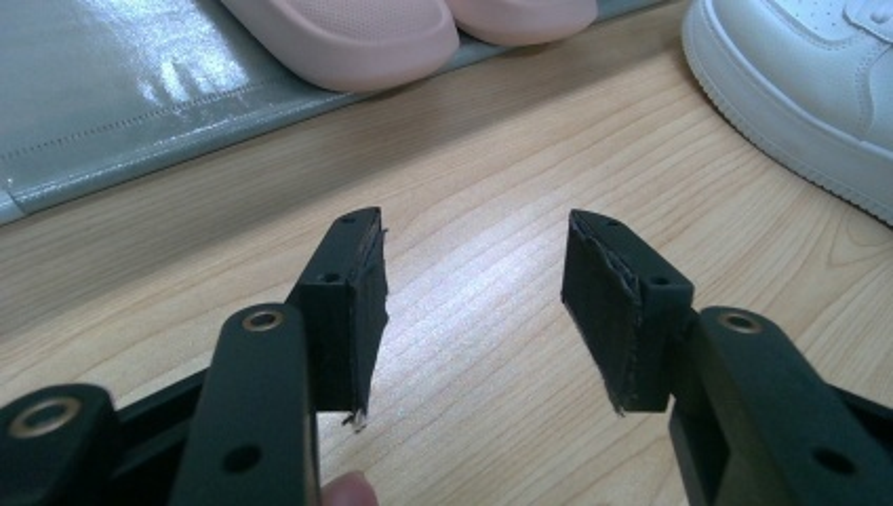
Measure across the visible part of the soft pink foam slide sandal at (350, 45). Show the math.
Actual size ≈ 9.1 cm
Opposite edges: (264, 45), (458, 45)
Apparent size = 458 - 264 = 194 px
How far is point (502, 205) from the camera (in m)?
0.21
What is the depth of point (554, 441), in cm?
15.8
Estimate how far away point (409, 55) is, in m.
0.21
